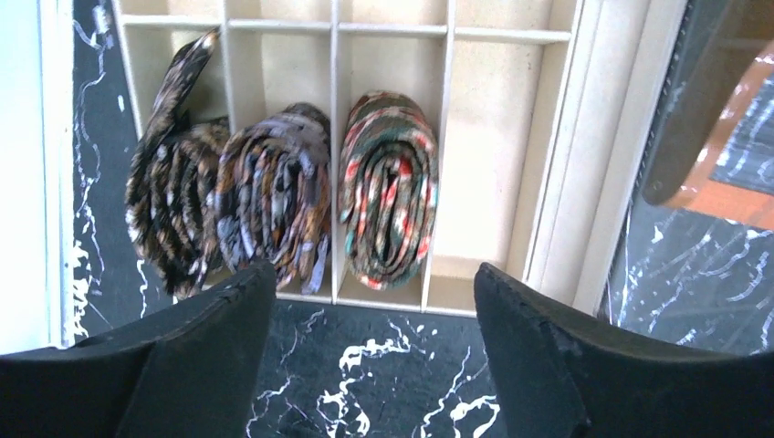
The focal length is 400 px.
**What is the depth gap between the gripper fingertips and the patterned cloth near (388, 169), along the approach direction only, in cm? Reply in plain English.**
I'd say 6.9 centimeters.

